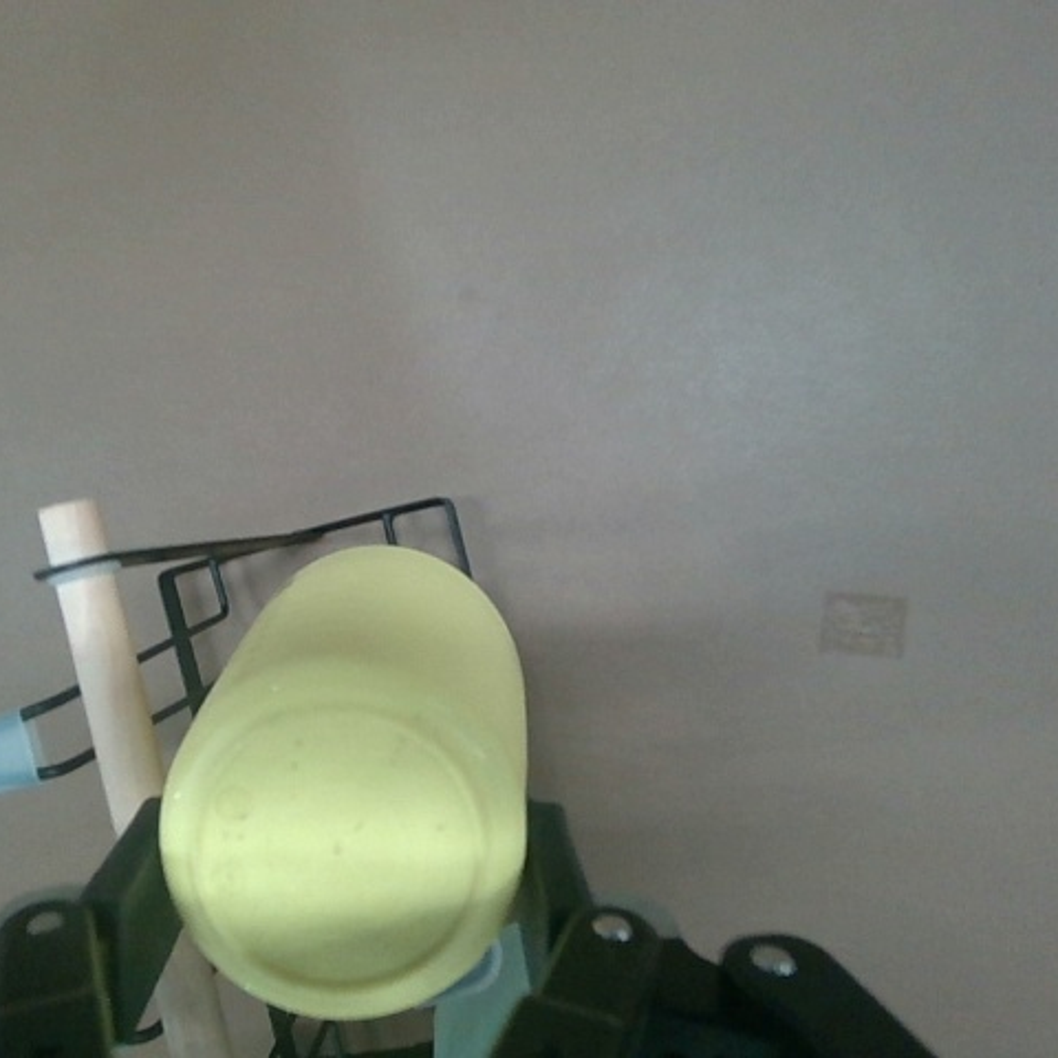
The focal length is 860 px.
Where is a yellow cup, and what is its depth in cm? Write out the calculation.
Location: (344, 816)
Edges: (167, 777), (526, 786)
Apparent span = √((526 - 167)² + (786 - 777)²) = 359 px
Physical span ≈ 5.5 cm
Distance = focal length · physical span / apparent span = 860 · 5.5 / 359 = 13.2 cm
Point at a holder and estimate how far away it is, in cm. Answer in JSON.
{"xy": [448, 530], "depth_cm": 35.2}
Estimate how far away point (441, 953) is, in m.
0.128
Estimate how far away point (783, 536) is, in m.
0.328
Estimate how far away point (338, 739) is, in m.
0.125
